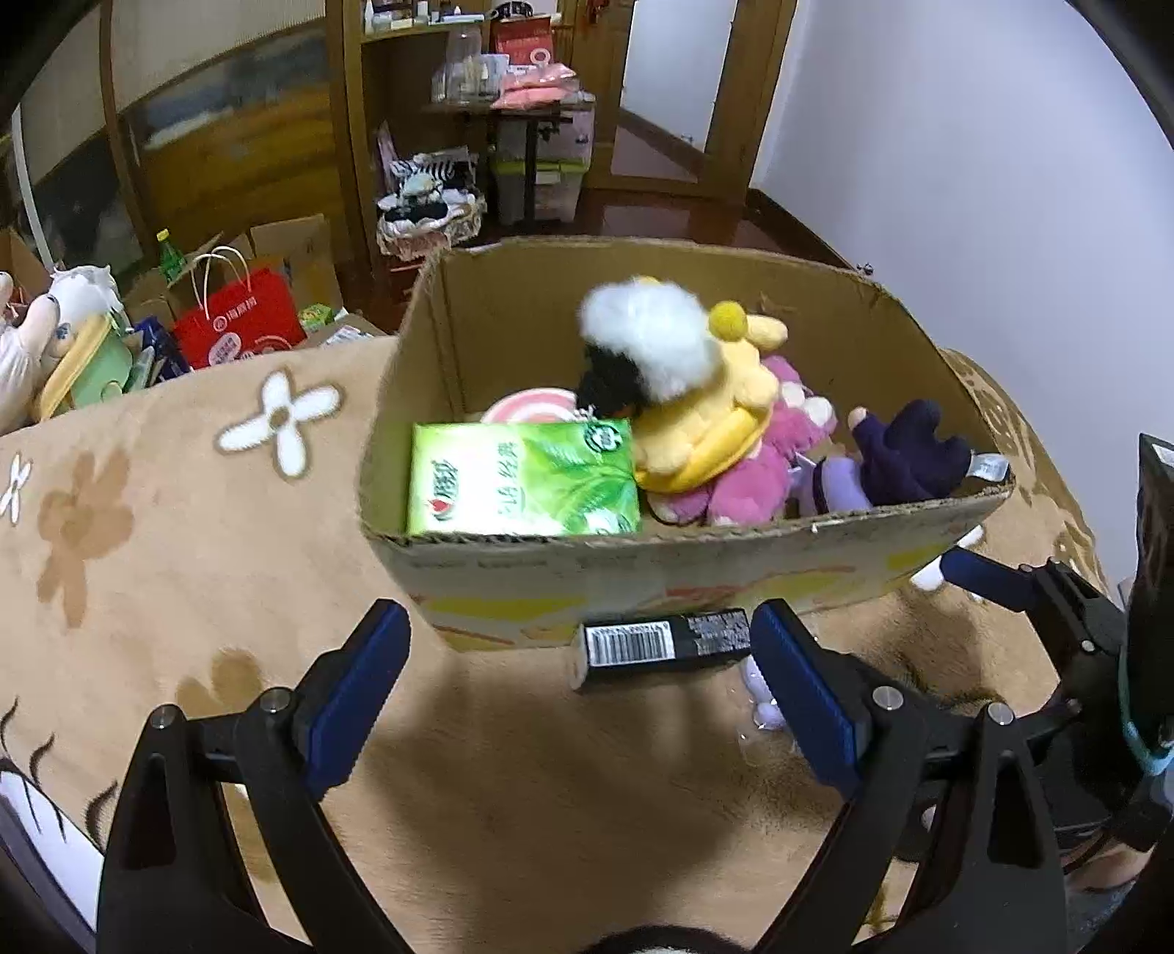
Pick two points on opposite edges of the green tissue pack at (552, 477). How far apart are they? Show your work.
Physical size ≈ 7.0 cm
Opposite edges: (410, 481), (633, 475)
Apparent size = √((633 - 410)² + (481 - 475)²) = 223 px
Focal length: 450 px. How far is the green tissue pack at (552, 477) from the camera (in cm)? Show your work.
Depth = focal length × physical size / apparent size = 450 × 7.0 / 223 = 14.1 cm
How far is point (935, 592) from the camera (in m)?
0.21
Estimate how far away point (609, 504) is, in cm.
13.8
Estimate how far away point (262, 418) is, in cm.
24.4
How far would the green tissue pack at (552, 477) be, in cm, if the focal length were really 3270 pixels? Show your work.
Depth = focal length × physical size / apparent size = 3270 × 7.0 / 223 = 102.6 cm
